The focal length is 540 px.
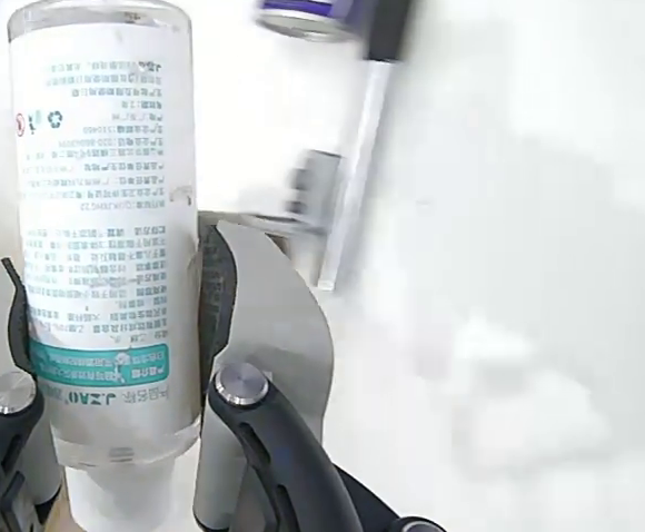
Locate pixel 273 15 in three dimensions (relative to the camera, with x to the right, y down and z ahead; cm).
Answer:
(-2.2, -10.8, 22.8)

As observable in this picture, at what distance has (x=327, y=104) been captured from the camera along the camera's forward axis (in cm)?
26.1

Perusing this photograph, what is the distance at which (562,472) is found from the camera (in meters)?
0.21

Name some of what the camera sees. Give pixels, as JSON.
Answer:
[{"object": "white printed label", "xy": [105, 205]}]

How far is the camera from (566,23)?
20.8cm

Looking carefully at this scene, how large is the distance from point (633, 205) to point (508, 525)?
0.13 metres

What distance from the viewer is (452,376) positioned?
9.26 inches

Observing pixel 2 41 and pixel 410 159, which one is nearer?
pixel 410 159

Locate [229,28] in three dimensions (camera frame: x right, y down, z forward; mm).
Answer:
(-53, -133, 291)

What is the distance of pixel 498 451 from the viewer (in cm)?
22.6

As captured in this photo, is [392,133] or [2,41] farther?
[2,41]

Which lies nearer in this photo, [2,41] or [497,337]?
[497,337]

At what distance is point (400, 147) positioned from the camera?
0.794 feet

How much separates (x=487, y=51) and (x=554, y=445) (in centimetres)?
14.8

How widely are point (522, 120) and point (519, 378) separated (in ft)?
0.32

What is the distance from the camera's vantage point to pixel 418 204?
24.0 centimetres

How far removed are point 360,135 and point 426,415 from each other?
4.80 inches

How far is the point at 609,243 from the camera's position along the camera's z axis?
0.673 ft
